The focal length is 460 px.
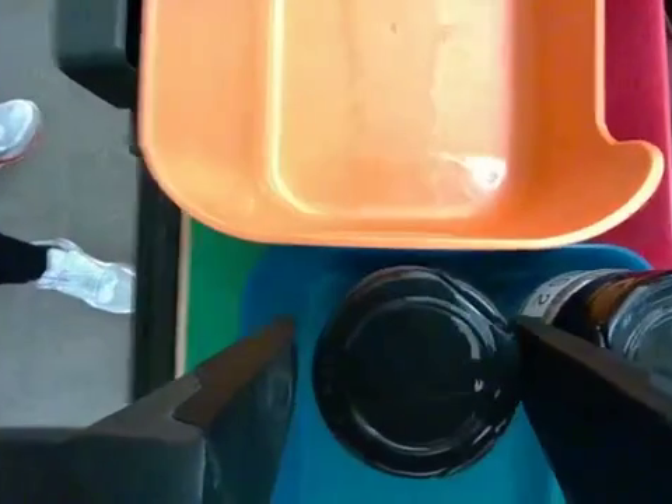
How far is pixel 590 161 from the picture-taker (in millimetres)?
148

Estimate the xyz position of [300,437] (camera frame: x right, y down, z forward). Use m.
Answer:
(-0.015, 0.079, 0.193)

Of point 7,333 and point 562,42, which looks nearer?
point 562,42

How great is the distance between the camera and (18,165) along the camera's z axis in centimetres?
108.2

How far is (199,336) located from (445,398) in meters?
0.138

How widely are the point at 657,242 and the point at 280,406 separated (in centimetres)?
12.4

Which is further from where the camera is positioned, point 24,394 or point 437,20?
point 24,394

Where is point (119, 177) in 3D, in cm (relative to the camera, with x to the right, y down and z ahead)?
(-49.4, -17.2, 107.3)

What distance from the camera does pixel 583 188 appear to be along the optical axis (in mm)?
144

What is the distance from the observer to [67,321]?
1.057 meters

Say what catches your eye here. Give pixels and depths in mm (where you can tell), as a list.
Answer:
- dark round jar (416, 373): 92 mm
- blue tray (331, 266)

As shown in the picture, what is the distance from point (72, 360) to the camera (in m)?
1.048

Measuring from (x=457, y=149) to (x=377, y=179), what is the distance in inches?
1.49

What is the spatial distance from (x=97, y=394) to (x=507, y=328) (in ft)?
3.739

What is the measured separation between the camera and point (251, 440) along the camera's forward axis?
0.244 feet

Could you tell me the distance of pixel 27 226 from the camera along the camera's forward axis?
1.071 m

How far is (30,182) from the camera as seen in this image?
1078 millimetres
